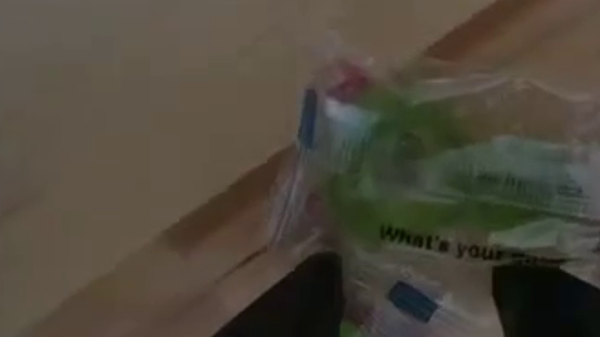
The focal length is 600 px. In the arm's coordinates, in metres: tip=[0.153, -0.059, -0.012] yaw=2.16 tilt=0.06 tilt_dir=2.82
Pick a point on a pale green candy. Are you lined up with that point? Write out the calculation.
Pale green candy: at (503, 180)
Spot straight below the gripper: (413, 280)
Error right in the picture ≈ 0.013 m
Error up in the picture ≈ 0.021 m
Picture right, in the arm's axes = (cos(yaw), sin(yaw)) = (cos(2.16), sin(2.16)) = (-0.556, 0.831)
Picture up, in the arm's axes = (-sin(yaw), cos(yaw)) = (-0.831, -0.556)
Move = error right * picture right + error up * picture up = 0.013 * (-0.556, 0.831) + 0.021 * (-0.831, -0.556) = (-0.025, -0.001) m
Goal = tip + move = (0.153, -0.059) + (-0.025, -0.001) = (0.128, -0.060) m
Length of the move = sqrt((-0.025)^2 + (-0.001)^2) = 0.025 m
Lined up (within 0.02 m)? 0.025 >= 0.02, so no
